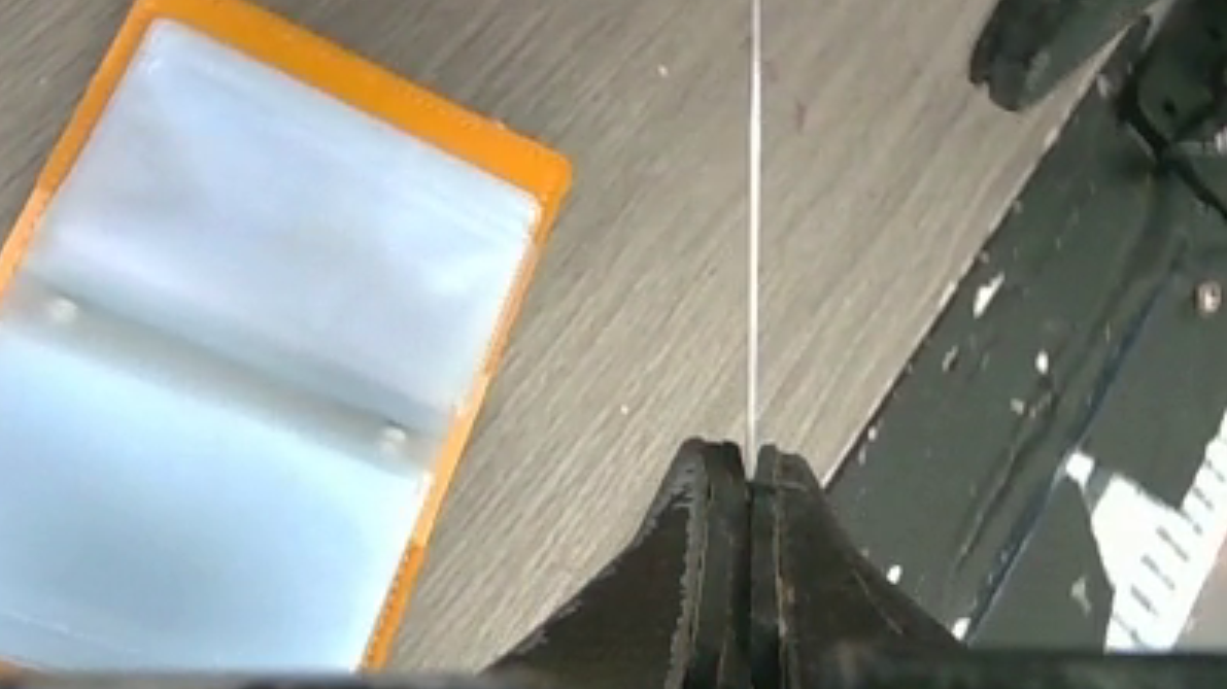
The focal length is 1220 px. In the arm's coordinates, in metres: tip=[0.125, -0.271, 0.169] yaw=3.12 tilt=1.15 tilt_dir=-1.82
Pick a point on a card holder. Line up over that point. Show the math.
Card holder: at (174, 455)
Where the gripper would land: (452, 522)
Gap right in the picture ≈ -0.060 m
Gap up in the picture ≈ 0.012 m
Picture right, in the arm's axes = (cos(yaw), sin(yaw)) = (cos(3.12), sin(3.12)) = (-1.000, 0.022)
Picture up, in the arm's axes = (-sin(yaw), cos(yaw)) = (-0.022, -1.000)
Move = gap right × picture right + gap up × picture up = -0.060 × (-1.000, 0.022) + 0.012 × (-0.022, -1.000) = (0.060, -0.013) m
Goal = tip + move = (0.125, -0.271) + (0.060, -0.013) = (0.185, -0.284) m
Distance to move = √(0.060² + (-0.013)²) = 0.061 m
Lined up already (within 0.02 m)? 0.061 ≥ 0.02, so no
